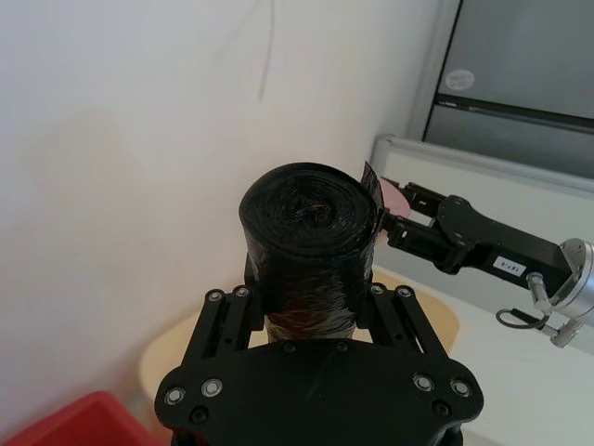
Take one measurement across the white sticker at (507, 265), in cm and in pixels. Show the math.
Physical span ≈ 2.1 cm
Endpoints: (495, 261), (523, 272)
Span in the image = √((523 − 495)² + (272 − 261)²) = 30 px
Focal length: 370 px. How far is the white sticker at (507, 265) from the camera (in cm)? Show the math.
Distance = focal length × physical span ÷ span in the image = 370 × 2.1 ÷ 30 = 25.9 cm
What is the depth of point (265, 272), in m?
0.138
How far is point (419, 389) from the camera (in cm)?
11.0
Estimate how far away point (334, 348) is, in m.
0.125
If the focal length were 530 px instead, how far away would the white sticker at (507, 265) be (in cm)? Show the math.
Distance = focal length × physical span ÷ span in the image = 530 × 2.1 ÷ 30 = 37.1 cm
